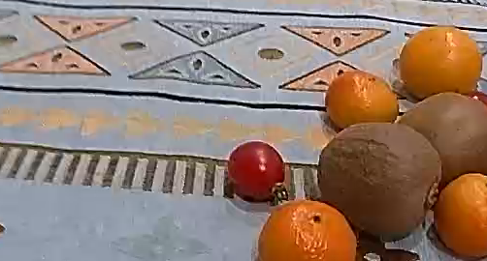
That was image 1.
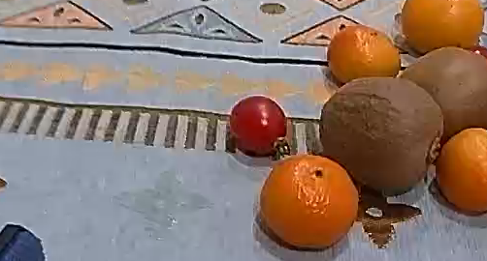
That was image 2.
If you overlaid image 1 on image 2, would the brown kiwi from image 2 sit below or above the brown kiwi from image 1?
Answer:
above
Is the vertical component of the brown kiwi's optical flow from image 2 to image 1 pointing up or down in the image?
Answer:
down
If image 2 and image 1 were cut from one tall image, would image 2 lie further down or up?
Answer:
down
